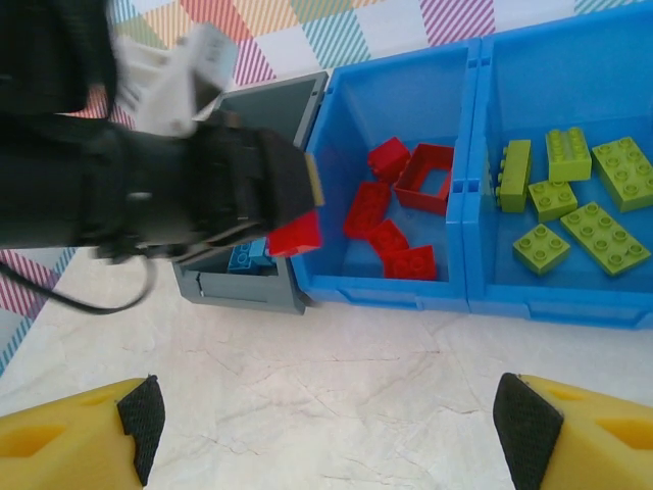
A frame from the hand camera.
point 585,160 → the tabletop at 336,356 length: 11.1 inches
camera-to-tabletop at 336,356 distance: 15.3 inches
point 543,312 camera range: 11.7 inches
